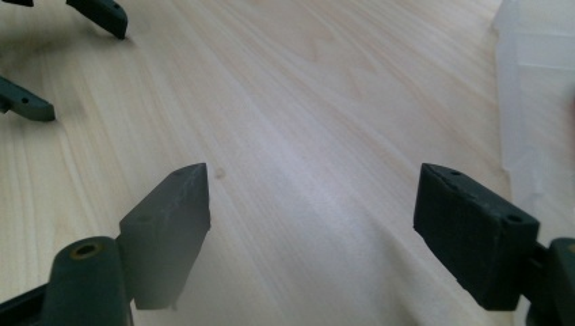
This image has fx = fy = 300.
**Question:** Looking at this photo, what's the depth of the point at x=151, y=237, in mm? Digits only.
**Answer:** 65

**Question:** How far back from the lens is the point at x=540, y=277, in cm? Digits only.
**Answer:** 6.2

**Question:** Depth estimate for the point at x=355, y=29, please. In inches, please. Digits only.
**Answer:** 7.7

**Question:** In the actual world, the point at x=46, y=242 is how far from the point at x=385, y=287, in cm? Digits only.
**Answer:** 15.6

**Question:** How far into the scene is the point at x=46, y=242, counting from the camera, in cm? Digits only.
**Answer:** 13.9

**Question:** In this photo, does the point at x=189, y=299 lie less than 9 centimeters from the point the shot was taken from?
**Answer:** Nope.

